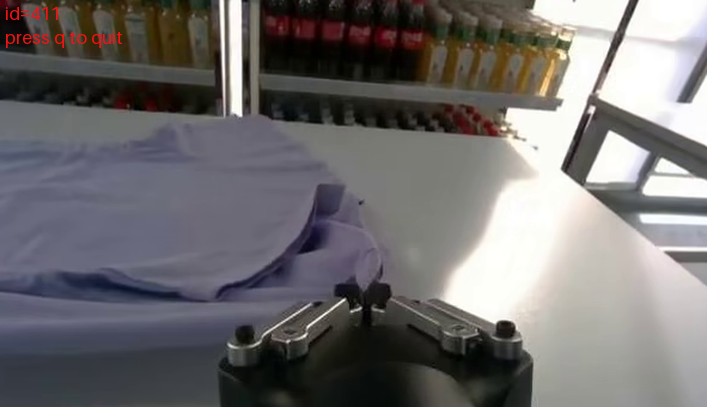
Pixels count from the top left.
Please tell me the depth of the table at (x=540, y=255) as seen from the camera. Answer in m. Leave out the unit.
0.367
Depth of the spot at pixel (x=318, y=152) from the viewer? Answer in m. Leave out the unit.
0.495
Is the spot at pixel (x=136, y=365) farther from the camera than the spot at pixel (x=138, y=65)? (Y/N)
N
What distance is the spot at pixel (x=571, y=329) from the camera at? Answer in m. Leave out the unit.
0.292
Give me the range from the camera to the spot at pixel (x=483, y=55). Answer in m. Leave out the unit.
1.080
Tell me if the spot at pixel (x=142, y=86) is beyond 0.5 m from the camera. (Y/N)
Y
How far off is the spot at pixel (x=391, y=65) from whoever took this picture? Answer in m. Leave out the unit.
1.085
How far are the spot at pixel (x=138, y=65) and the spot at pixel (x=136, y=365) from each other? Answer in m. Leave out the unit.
0.952
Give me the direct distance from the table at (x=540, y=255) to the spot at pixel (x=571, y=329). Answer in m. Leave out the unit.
0.089
